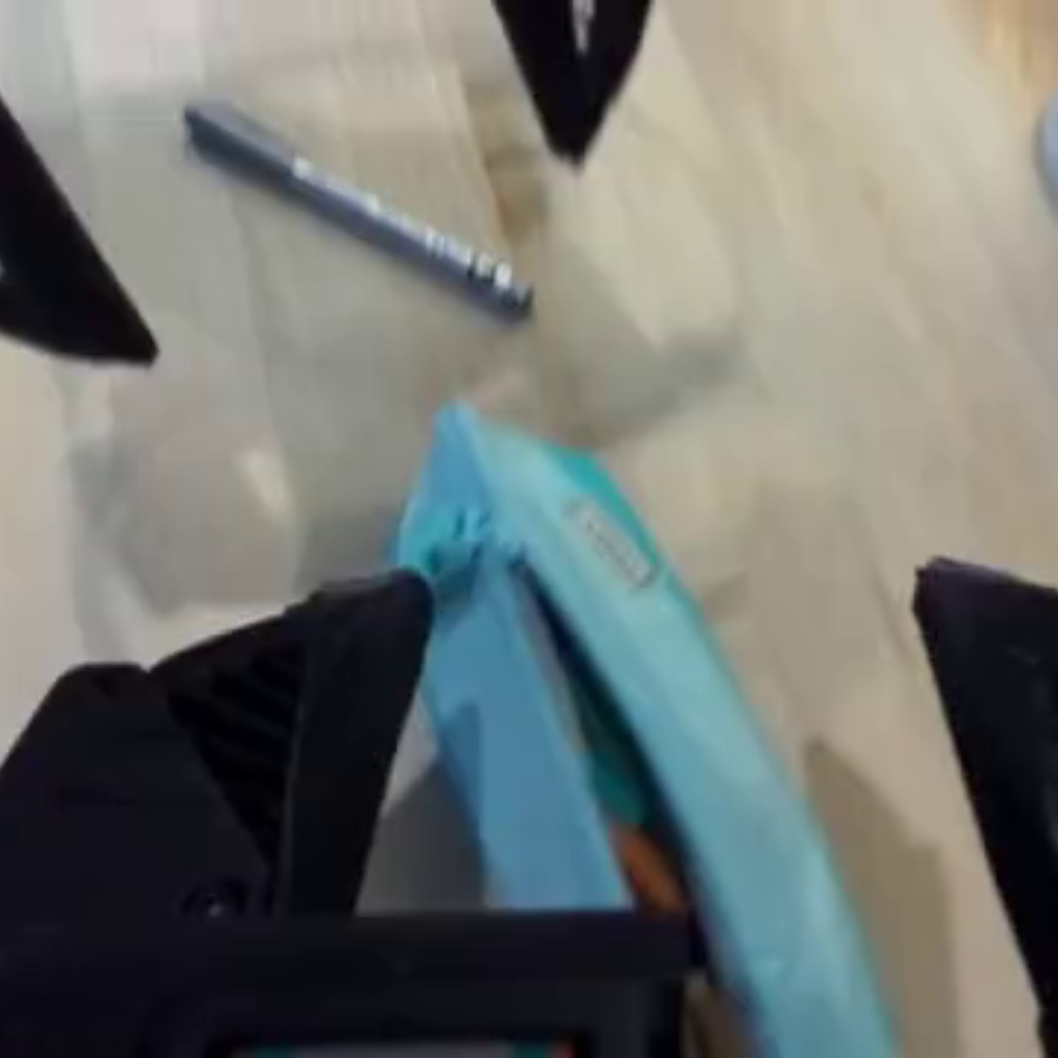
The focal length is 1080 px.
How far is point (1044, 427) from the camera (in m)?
0.400
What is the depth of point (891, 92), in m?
0.447
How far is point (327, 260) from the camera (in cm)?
38.4
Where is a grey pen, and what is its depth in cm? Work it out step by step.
Location: (365, 216)
Edge pixels: (183, 112), (530, 311)
Size in the image = √((530 - 183)² + (311 - 112)²) = 400 px
Physical size ≈ 14.8 cm
Distance from the camera = focal length × physical size / size in the image = 1080 × 14.8 / 400 = 40.0 cm
